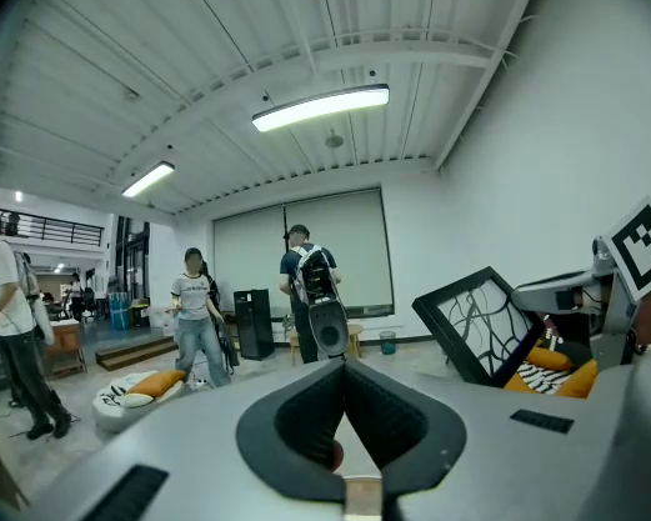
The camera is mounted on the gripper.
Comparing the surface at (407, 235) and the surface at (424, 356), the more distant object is the surface at (407, 235).
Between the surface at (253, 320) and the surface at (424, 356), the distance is 2.51 meters.
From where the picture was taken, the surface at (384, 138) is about 2.38 meters away.
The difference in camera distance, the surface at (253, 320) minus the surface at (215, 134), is 0.76 meters.
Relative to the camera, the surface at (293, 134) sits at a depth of 2.21 meters.
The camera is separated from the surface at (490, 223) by 1.75 meters.
